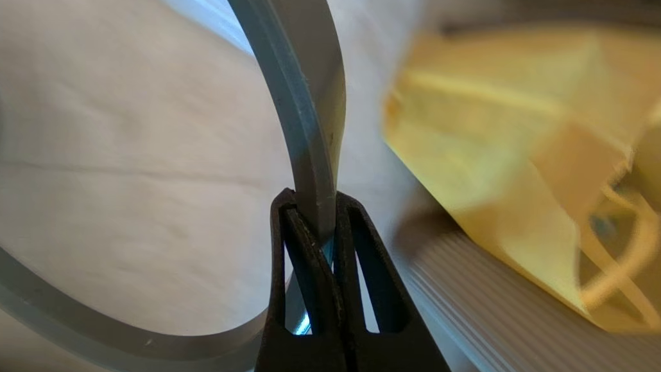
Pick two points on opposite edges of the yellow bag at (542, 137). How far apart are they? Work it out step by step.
True size ≈ 23.8 cm
Edges: (542, 28), (542, 286)
Size in pixels = 286 - 28 = 258 px
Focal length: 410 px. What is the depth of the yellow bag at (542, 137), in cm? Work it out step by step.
Distance = focal length * true size / size in pixels = 410 * 23.8 / 258 = 37.8 cm
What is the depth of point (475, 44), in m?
0.44
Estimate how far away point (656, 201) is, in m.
0.35
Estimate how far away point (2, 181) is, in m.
0.52
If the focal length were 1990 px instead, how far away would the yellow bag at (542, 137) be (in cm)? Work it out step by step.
Distance = focal length * true size / size in pixels = 1990 * 23.8 / 258 = 183.6 cm
